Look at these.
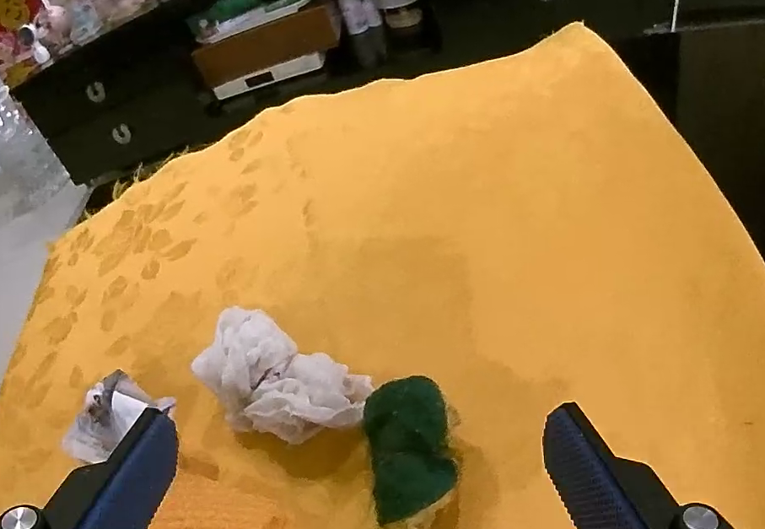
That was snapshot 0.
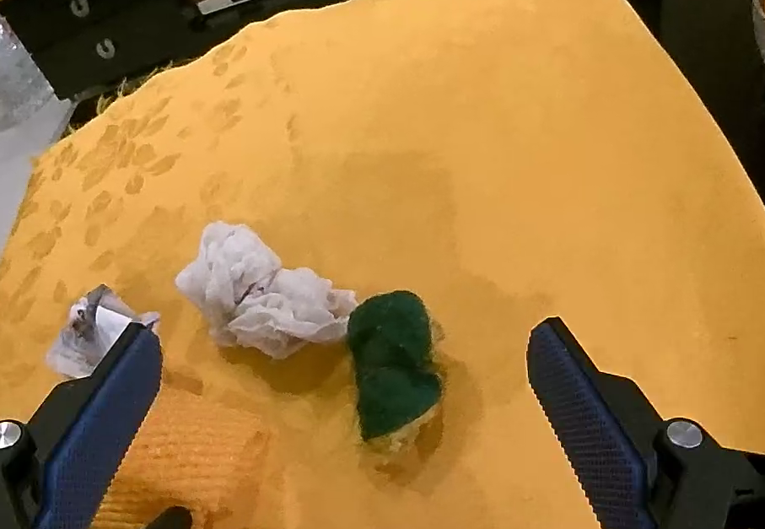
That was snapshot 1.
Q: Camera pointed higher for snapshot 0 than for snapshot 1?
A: yes
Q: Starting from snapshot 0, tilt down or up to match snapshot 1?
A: down
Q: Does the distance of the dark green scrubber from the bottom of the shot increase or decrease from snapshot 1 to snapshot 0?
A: decrease
